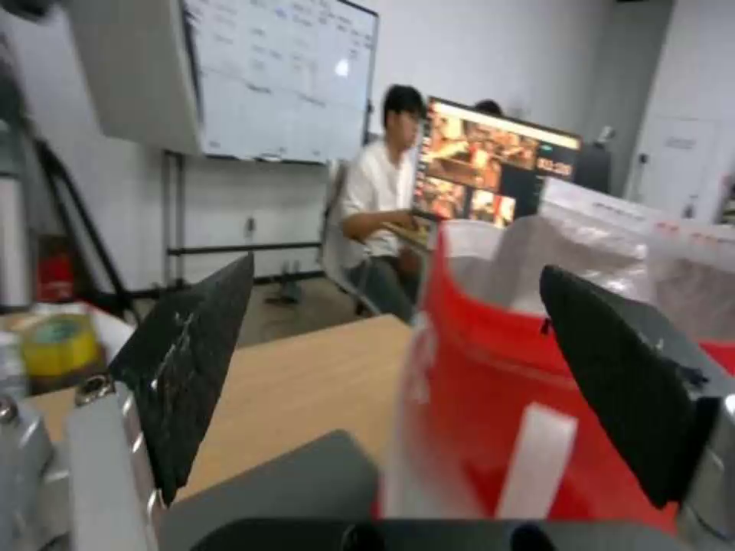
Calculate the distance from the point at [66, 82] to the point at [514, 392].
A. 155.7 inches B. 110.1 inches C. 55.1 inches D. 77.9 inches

B

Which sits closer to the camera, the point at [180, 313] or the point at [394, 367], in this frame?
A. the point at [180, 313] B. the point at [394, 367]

A

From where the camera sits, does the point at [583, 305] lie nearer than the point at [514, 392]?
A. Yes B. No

A

